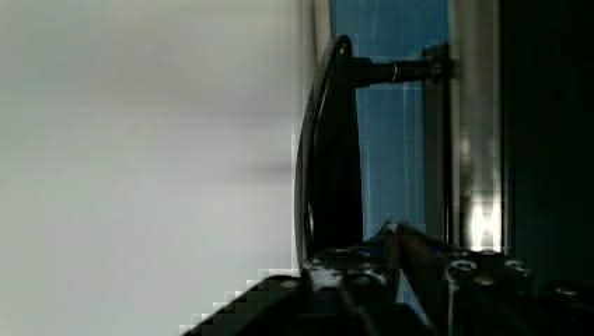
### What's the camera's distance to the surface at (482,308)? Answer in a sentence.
From the viewpoint of this photo, the surface at (482,308) is 10.3cm away.

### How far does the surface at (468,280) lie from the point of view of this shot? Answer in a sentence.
The camera sees the surface at (468,280) at a depth of 11.7cm.

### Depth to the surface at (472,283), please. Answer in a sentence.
The distance from the camera to the surface at (472,283) is 11.5cm.

